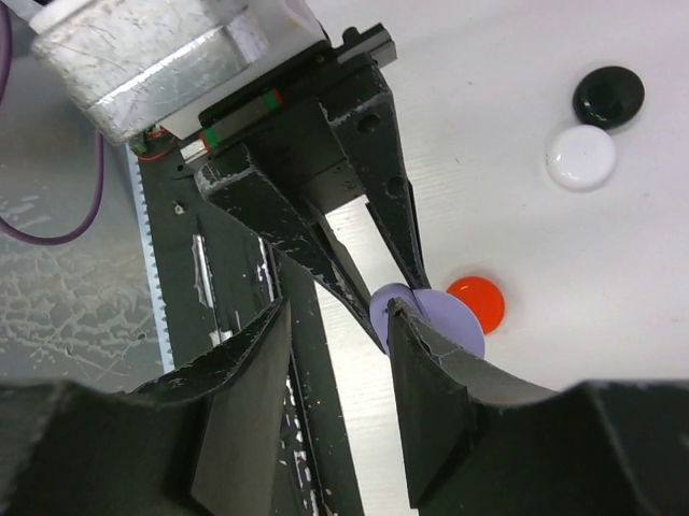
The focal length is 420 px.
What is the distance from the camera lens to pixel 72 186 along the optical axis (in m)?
0.444

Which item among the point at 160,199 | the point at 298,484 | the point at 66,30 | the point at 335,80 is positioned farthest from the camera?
the point at 160,199

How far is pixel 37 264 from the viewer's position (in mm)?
449

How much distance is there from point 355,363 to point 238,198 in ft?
0.867

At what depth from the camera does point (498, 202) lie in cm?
35.1

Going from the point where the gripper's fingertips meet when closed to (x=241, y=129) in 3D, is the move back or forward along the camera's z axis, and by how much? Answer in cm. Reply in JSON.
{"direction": "back", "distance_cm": 1.8}

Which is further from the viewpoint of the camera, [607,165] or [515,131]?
[515,131]

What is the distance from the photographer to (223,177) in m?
0.131

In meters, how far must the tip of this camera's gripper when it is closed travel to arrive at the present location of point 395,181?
0.051

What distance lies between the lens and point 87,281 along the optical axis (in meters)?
0.433

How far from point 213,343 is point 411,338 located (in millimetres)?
333

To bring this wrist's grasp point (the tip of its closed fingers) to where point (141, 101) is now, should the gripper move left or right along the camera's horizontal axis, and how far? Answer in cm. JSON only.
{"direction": "left", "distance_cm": 4.0}

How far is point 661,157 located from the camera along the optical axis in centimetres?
32.5

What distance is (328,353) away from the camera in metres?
0.381

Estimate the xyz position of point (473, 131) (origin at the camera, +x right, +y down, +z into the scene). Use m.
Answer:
(0.110, -0.109, 0.358)

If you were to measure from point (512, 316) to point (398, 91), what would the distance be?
218 mm

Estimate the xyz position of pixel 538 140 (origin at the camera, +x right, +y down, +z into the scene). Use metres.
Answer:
(0.161, -0.099, 0.346)

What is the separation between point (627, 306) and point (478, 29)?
0.261 m

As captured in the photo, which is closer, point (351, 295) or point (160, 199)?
point (351, 295)

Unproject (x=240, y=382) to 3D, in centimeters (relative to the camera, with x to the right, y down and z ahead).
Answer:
(-1.9, 2.2, 7.7)

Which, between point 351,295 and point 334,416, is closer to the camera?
point 351,295

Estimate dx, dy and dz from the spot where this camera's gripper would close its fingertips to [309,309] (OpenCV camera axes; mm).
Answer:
(-30, 29, 238)

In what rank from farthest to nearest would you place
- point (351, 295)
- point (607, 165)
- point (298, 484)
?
point (298, 484)
point (607, 165)
point (351, 295)

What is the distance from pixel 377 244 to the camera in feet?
1.223

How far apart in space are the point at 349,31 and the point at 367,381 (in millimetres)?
295

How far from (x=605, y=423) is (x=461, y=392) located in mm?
35

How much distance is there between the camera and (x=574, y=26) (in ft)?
1.128
